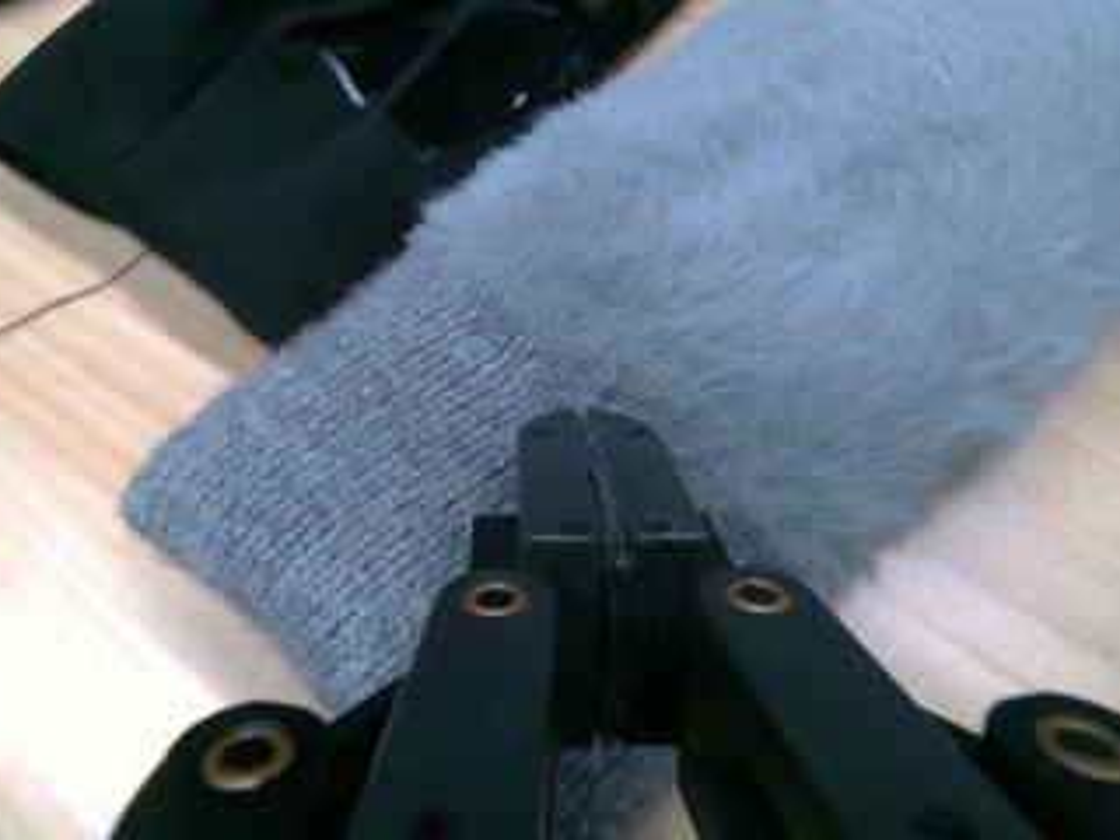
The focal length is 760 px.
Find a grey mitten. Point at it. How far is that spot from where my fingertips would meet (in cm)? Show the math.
Where the fingertips would meet: at (576, 463), depth ≈ 11.2 cm
Grey mitten: at (810, 253), depth ≈ 13.7 cm
Ahead = object depth − fingertip depth = 13.7 − 11.2 = 2.5 cm
Right of the fingertips ≈ 4.4 cm
Down from the fingertips ≈ -3.6 cm
Straight-line distance = √(ahead² + right² + down²) = √(2.5² + 4.4² + (-3.6)²) = 6.2 cm
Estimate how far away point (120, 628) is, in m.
0.13
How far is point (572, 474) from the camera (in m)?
0.09
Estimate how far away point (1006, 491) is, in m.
0.14
